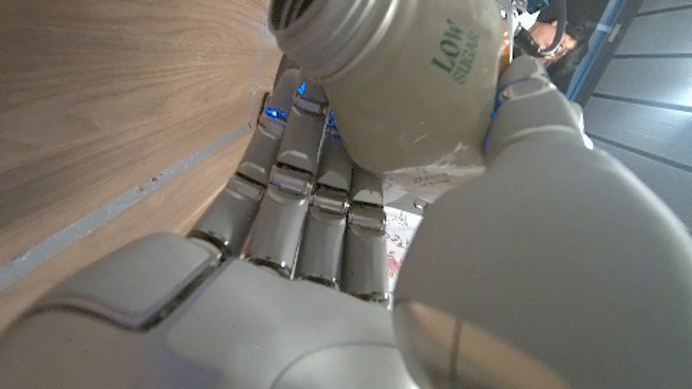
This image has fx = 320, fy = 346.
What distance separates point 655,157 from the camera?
3333 millimetres
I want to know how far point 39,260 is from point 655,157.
4488 millimetres
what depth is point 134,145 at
337 millimetres
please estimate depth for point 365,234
113 millimetres
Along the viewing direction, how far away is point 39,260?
242 millimetres
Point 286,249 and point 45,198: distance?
260 millimetres
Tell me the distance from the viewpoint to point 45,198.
234 millimetres
